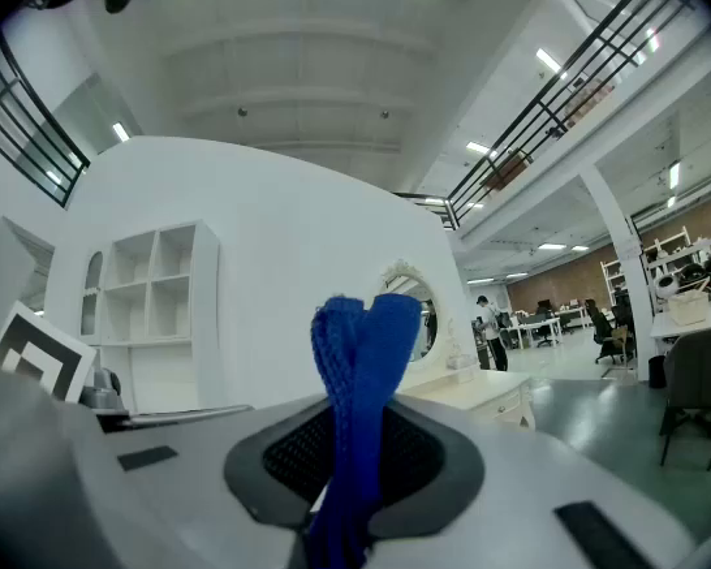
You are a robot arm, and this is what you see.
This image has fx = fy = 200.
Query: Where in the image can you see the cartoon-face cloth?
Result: I can't see the cartoon-face cloth here.
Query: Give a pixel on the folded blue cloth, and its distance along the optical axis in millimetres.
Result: (357, 391), 80 mm
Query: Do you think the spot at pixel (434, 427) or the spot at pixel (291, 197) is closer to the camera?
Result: the spot at pixel (434, 427)
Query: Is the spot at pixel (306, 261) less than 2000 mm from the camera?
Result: yes
